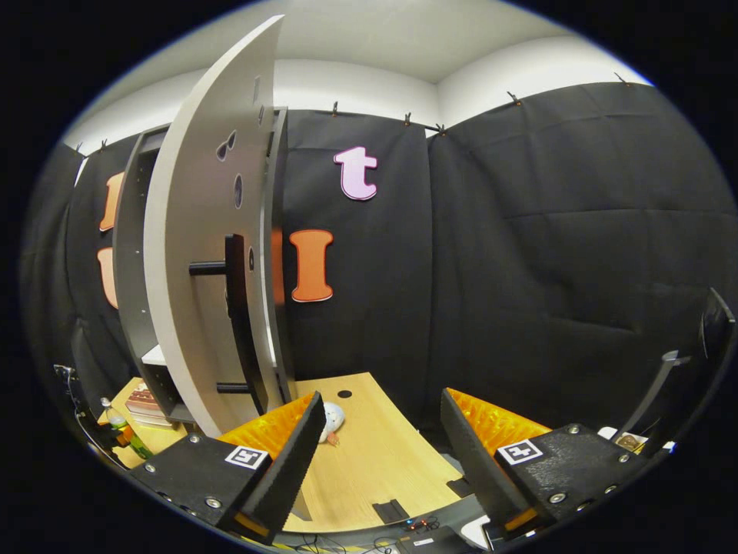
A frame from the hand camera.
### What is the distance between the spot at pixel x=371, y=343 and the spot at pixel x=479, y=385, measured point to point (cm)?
23.4cm

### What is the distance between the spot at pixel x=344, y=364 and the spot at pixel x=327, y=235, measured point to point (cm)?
27.5cm

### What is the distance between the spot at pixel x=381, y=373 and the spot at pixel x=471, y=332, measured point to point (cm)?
20.8cm

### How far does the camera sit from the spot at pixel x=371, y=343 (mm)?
464mm

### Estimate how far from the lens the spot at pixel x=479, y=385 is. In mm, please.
400mm

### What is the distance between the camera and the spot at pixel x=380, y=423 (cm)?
25.5cm

